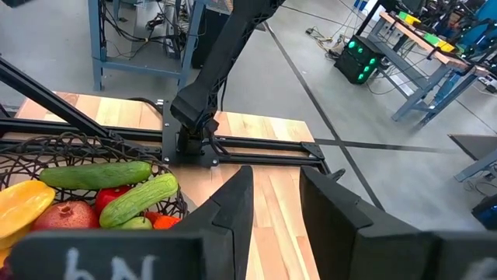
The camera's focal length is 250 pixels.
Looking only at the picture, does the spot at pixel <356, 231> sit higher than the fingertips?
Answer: no
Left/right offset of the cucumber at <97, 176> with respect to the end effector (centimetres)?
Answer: left 24.9 centimetres
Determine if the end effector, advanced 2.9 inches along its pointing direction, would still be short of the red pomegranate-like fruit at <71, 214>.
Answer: yes
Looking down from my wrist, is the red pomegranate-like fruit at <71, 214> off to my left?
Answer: yes
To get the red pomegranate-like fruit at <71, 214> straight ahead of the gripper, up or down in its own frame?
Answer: down
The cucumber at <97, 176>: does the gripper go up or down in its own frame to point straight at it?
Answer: down
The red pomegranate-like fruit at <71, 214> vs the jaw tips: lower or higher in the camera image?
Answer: lower
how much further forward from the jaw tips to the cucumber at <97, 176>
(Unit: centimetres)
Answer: roughly 24.6 centimetres
